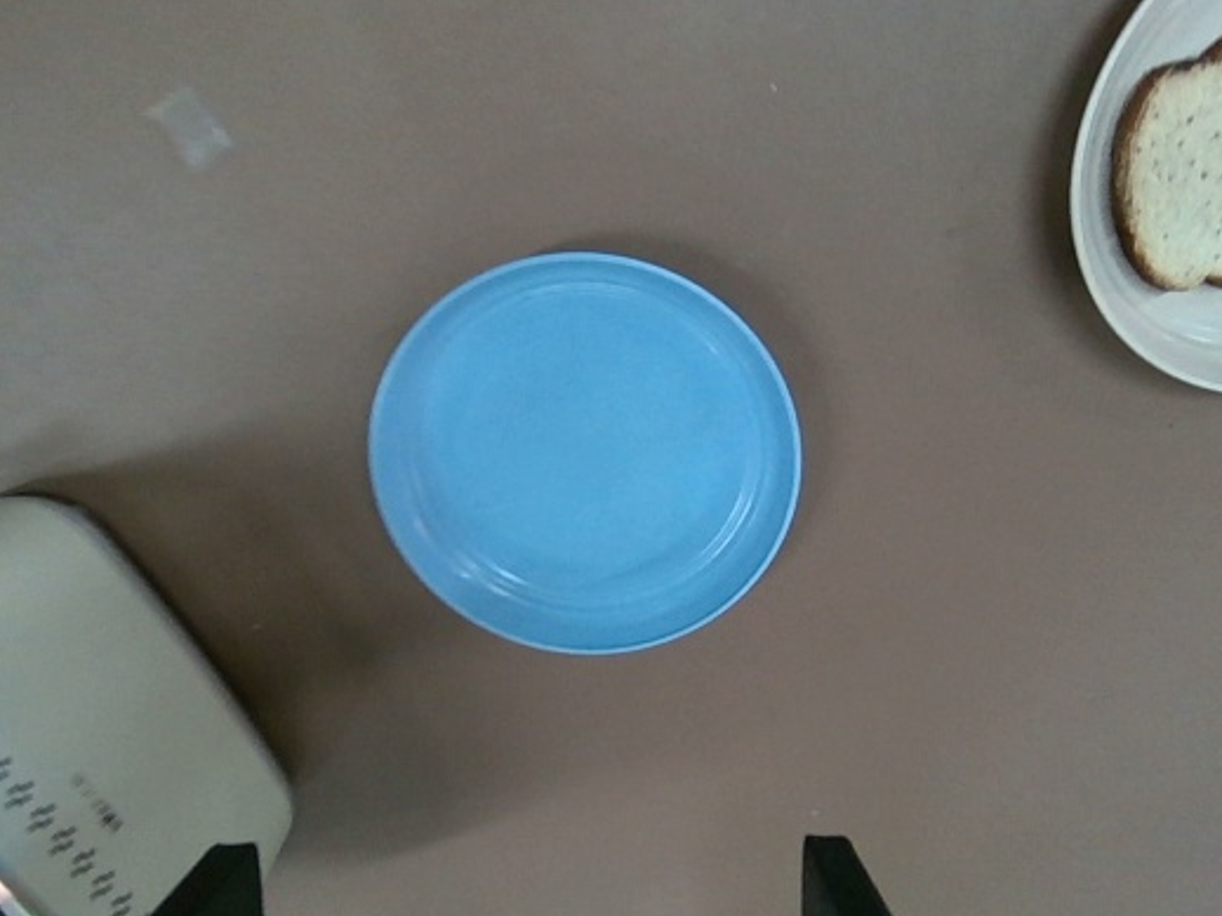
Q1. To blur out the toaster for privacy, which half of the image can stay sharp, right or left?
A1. Right.

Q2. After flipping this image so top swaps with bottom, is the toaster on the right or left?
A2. Left.

